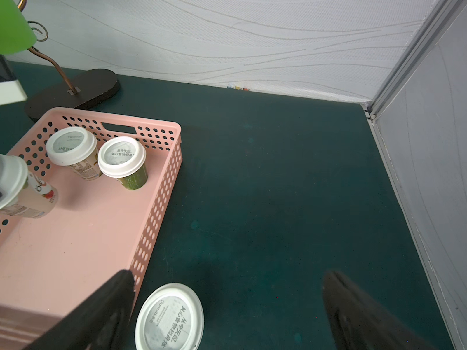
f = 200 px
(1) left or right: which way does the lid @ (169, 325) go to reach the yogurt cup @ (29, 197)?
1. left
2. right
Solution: 1
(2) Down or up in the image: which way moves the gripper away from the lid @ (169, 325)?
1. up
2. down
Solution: 1
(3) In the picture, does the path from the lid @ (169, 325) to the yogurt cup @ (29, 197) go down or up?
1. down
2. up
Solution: 2
